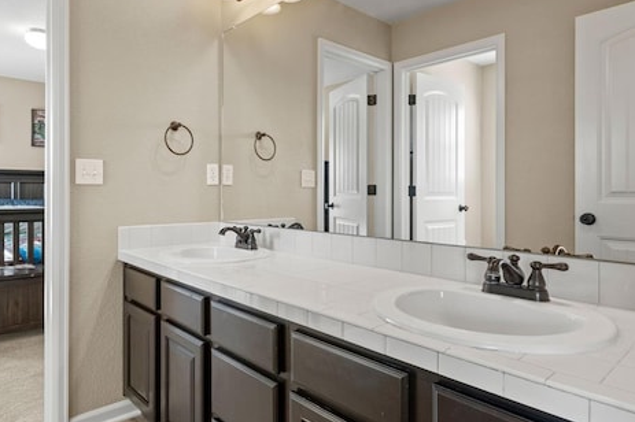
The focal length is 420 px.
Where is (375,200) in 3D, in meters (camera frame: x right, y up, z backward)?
(0.22, 0.04, -1.65)

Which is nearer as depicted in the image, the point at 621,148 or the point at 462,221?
the point at 621,148

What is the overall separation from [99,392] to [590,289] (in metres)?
2.02

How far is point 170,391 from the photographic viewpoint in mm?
1640

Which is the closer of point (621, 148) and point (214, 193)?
point (621, 148)

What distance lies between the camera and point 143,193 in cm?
206

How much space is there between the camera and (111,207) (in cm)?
195

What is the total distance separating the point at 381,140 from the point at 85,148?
134cm

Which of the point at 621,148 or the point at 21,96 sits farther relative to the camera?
the point at 21,96

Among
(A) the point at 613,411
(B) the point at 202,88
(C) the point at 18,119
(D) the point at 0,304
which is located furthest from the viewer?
(C) the point at 18,119

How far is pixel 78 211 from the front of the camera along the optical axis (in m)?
1.84

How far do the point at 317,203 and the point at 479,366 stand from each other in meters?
1.19

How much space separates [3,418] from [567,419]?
2.43m

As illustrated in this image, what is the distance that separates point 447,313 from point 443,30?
0.90 m

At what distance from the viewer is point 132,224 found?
2.03 metres

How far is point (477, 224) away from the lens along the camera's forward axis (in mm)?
1359

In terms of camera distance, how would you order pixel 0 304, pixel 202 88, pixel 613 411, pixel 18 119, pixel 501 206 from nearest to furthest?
pixel 613 411 < pixel 501 206 < pixel 202 88 < pixel 0 304 < pixel 18 119

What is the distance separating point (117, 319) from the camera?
79.0 inches

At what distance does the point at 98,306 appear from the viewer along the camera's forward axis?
1.94 m

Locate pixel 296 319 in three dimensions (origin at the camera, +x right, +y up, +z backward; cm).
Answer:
(-6, -28, -111)

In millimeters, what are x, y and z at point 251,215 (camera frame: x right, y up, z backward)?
(-358, -23, -2228)

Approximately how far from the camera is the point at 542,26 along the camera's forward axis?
119 centimetres

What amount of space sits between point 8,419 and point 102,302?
761 mm
